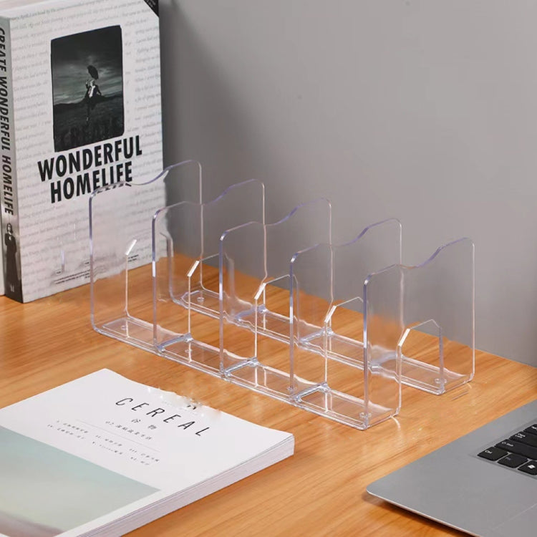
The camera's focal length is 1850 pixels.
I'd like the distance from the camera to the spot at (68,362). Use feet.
3.9 feet or so.
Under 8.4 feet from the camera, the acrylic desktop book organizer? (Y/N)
Y
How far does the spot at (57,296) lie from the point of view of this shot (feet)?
Maybe 4.3 feet.
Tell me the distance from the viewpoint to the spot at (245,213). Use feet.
About 4.3 feet.
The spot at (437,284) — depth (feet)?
Around 3.8 feet.
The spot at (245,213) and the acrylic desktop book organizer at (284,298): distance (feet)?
Around 0.2 feet.
